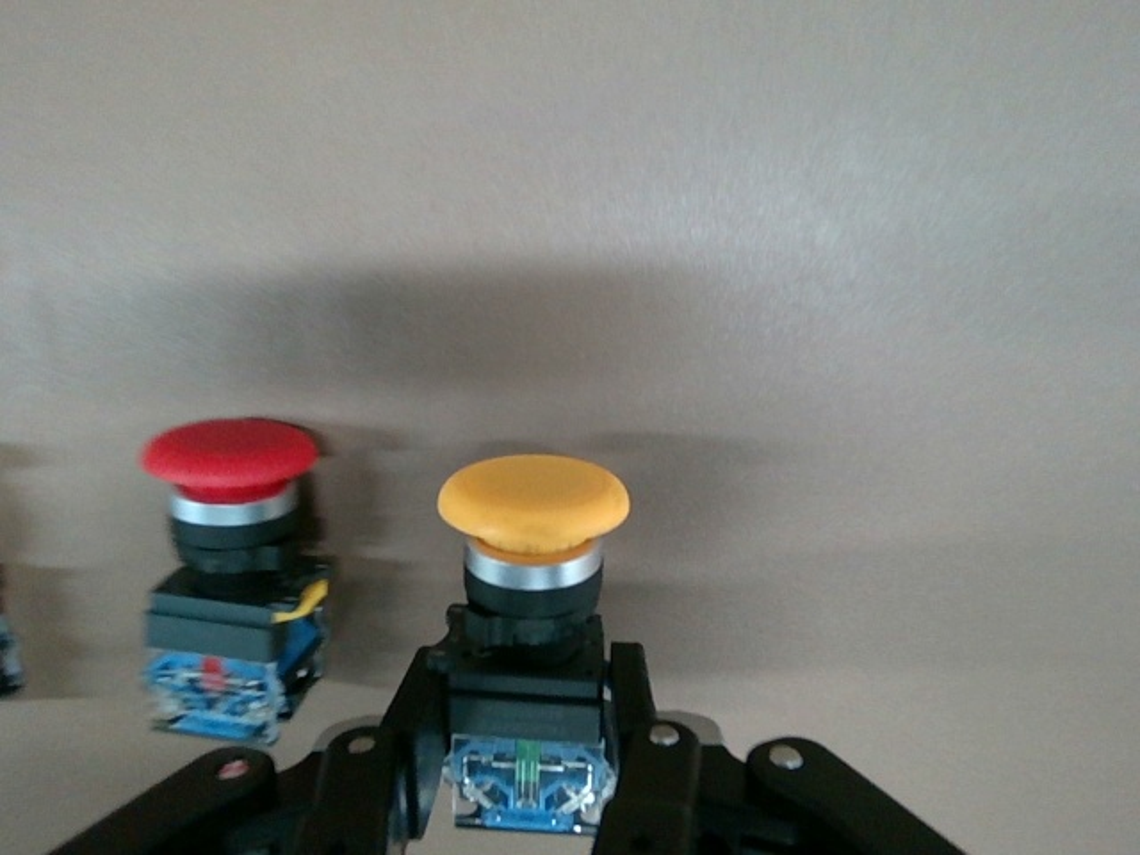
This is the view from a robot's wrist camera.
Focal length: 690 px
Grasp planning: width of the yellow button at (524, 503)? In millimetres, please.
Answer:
39 millimetres
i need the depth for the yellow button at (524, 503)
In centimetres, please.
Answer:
13.9 centimetres
